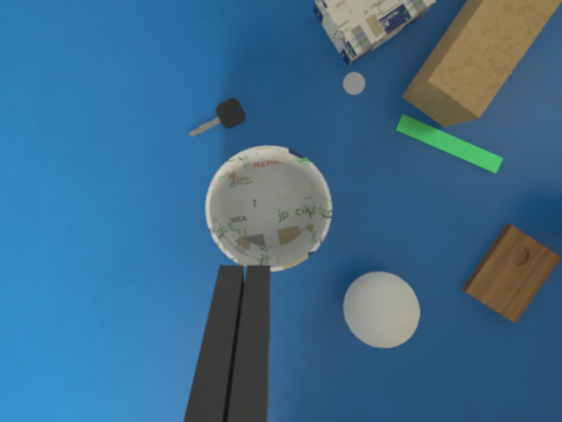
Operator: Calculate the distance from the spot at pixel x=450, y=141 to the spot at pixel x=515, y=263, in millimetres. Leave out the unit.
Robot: 138
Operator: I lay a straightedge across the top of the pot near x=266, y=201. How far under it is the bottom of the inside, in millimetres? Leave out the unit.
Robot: 54
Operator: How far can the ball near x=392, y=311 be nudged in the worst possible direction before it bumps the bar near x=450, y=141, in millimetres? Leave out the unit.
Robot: 129
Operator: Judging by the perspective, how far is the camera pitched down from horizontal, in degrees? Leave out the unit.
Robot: 84
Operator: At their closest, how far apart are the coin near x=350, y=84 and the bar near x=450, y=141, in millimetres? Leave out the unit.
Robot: 44
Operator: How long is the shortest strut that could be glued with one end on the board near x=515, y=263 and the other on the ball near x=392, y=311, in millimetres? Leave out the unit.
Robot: 63
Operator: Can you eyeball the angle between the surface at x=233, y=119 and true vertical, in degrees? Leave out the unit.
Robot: 90
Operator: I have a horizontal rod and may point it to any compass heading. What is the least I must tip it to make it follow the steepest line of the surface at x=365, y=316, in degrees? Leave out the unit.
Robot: 39
